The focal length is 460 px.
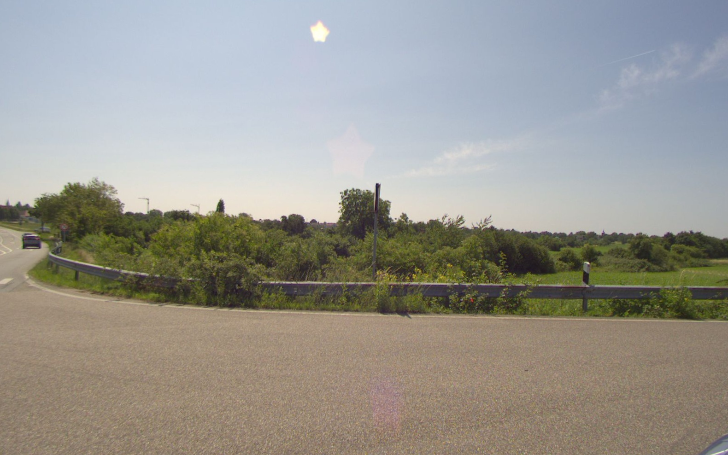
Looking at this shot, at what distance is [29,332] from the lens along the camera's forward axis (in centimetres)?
666

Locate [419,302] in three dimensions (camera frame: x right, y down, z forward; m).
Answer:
(1.13, 1.51, 9.58)

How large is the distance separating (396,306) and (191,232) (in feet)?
30.3

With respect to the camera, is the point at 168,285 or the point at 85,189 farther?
the point at 85,189

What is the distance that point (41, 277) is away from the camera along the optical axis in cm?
1488

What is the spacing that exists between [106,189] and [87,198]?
8.57 m

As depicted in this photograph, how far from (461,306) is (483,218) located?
6167 cm

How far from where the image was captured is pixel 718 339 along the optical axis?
24.7ft

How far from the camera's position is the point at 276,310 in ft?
30.3

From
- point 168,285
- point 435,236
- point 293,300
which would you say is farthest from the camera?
point 435,236

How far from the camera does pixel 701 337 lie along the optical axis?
25.2ft

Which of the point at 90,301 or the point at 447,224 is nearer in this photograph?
the point at 90,301

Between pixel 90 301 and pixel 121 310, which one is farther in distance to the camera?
pixel 90 301

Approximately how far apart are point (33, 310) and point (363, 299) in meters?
6.79

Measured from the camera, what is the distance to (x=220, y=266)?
10.1 metres

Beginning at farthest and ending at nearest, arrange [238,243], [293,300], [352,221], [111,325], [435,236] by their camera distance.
[352,221] → [435,236] → [238,243] → [293,300] → [111,325]

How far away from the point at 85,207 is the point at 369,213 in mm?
42916

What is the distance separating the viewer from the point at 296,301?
9.70 m

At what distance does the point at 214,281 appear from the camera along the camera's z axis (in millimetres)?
10182

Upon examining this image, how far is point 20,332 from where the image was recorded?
667 cm

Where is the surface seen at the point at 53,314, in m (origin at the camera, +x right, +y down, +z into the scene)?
(-5.90, 1.59, 8.27)

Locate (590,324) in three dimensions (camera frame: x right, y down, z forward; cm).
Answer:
(409, 169, 854)

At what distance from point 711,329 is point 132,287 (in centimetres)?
1243
